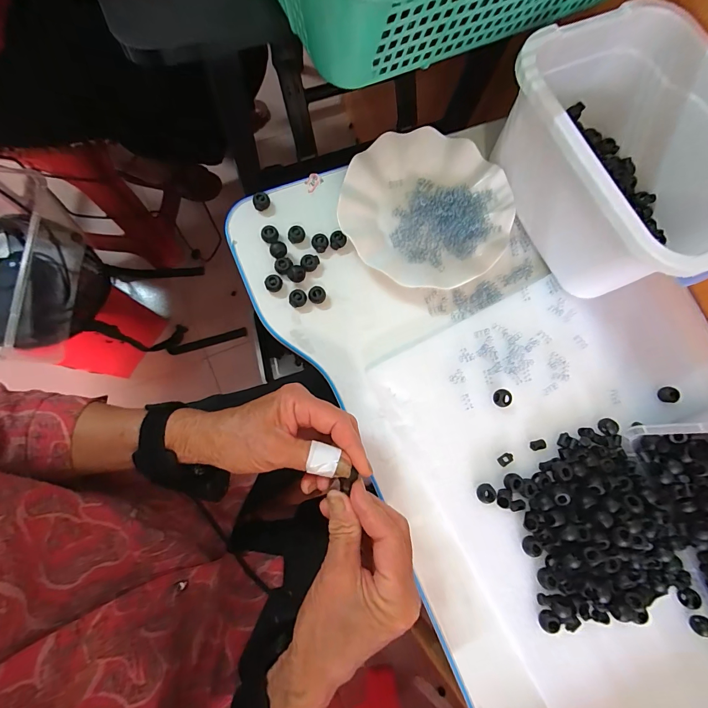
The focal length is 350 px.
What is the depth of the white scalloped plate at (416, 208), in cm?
37.9
